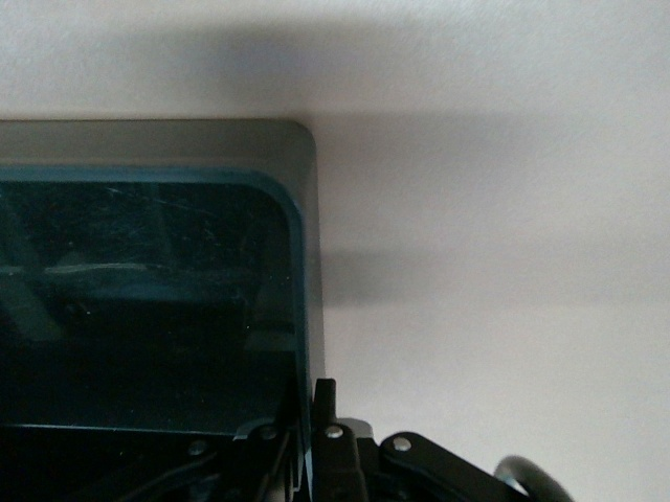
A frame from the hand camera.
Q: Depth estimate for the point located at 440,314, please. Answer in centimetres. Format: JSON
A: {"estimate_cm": 22.0}
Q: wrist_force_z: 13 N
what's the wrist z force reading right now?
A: The wrist z force reads 13 N.
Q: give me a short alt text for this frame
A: Dark glossy panel beside robot gripper
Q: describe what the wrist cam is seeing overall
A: A dark, glossy panel with a grey rounded frame fills the left side, with scratches and reflections on its surface. The rest is a plain pale surface with soft shadows. Black gripper parts with screws and a bit of grey cable show along the bottom edge.
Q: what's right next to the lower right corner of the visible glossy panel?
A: the black gripper parts
